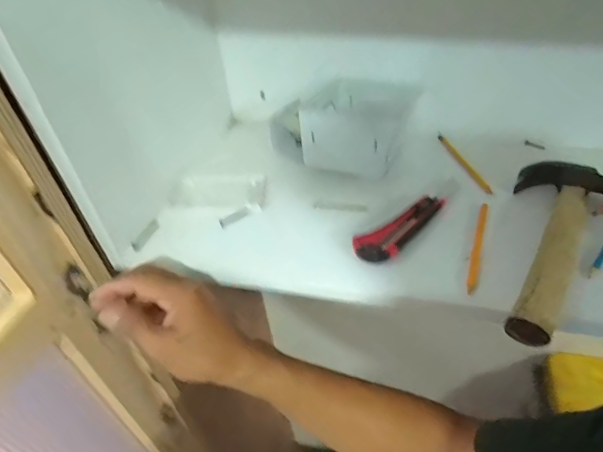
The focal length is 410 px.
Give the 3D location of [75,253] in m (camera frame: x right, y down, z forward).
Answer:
(-0.221, 0.027, 0.424)

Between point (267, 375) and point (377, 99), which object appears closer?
point (267, 375)

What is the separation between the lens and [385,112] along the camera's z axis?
1.941 ft

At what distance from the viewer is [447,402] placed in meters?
1.047

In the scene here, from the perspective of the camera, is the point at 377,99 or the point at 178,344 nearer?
the point at 178,344

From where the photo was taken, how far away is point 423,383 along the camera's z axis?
3.437ft

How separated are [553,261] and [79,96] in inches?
19.32

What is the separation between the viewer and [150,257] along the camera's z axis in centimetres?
47.6

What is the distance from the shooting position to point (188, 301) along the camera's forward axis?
0.364m

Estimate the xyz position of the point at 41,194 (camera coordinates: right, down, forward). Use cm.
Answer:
(-22.5, -2.8, 37.7)

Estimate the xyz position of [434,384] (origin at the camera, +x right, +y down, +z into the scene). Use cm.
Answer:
(34.7, 41.3, 102.5)

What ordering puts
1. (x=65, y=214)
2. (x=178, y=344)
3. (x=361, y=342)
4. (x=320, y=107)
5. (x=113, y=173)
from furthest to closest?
1. (x=361, y=342)
2. (x=320, y=107)
3. (x=113, y=173)
4. (x=65, y=214)
5. (x=178, y=344)

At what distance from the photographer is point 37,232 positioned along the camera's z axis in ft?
1.273

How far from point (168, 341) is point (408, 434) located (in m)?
0.246

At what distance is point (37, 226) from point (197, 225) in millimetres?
156

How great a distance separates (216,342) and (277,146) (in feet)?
1.037

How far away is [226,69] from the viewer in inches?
25.71

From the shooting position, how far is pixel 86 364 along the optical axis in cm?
46.5

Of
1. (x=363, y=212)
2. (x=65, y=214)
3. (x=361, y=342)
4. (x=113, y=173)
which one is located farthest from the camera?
(x=361, y=342)

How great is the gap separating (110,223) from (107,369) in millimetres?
168

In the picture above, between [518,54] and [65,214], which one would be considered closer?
[65,214]

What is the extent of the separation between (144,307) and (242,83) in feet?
1.401

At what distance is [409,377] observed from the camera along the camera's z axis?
3.453 ft
